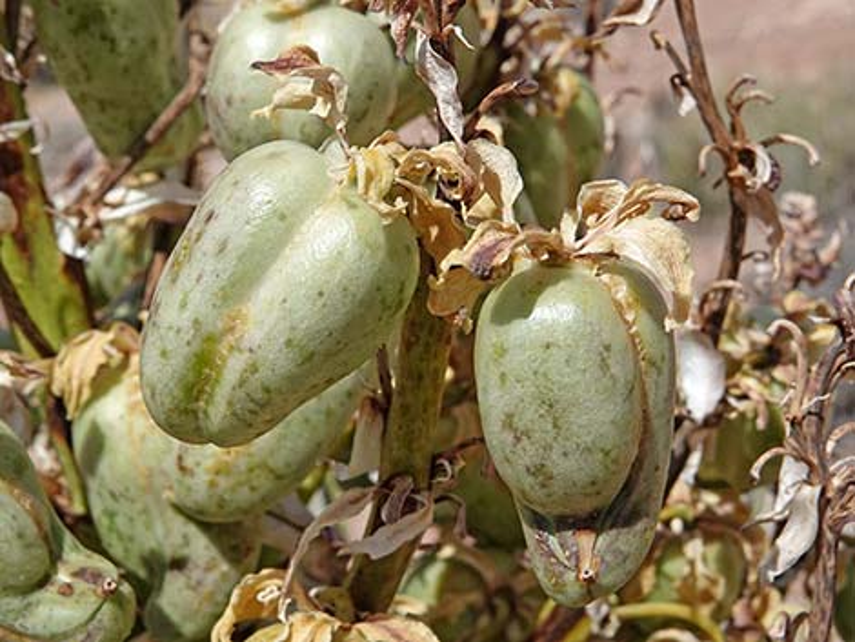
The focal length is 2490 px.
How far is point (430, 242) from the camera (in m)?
0.45
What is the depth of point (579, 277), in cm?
43.6
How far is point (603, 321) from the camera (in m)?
0.43
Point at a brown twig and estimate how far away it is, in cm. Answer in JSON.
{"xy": [157, 124], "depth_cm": 58.2}
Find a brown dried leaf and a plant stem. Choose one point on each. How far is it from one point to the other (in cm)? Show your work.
Brown dried leaf: pixel (441, 86), depth ≈ 44.1 cm
Plant stem: pixel (406, 439), depth ≈ 48.2 cm
Gap in the image plane ≈ 6.5 cm
Depth gap = 48.2 - 44.1 = 4.1 cm
Total distance = √(gap in the image plane² + depth gap²) = √(6.5² + 4.1²) = 7.7 cm
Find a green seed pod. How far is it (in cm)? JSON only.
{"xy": [581, 417], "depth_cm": 42.6}
